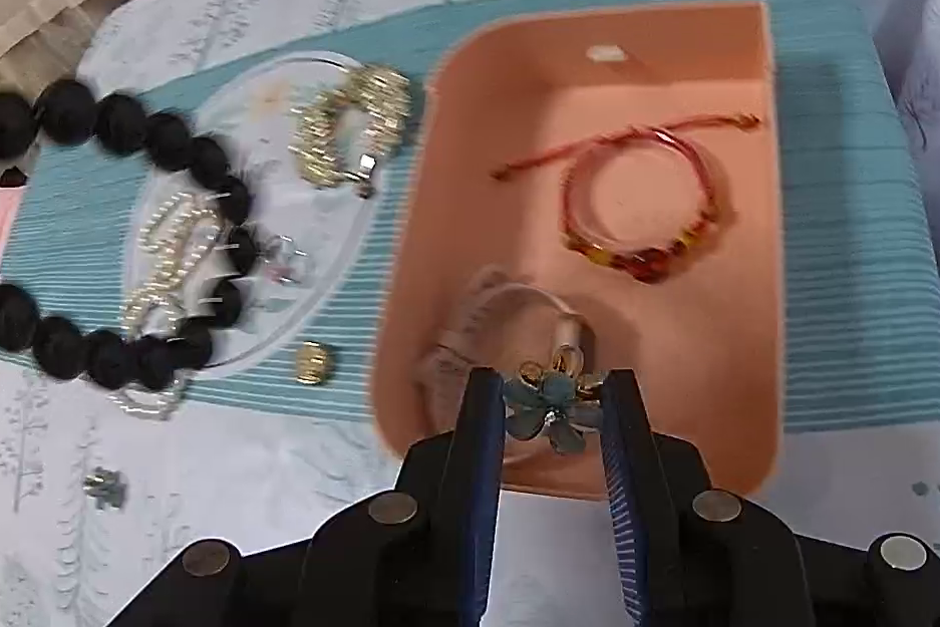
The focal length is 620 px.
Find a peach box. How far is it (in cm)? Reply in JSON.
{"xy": [534, 83], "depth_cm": 27.3}
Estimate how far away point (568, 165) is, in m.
0.260
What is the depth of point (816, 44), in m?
0.254
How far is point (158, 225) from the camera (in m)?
0.331
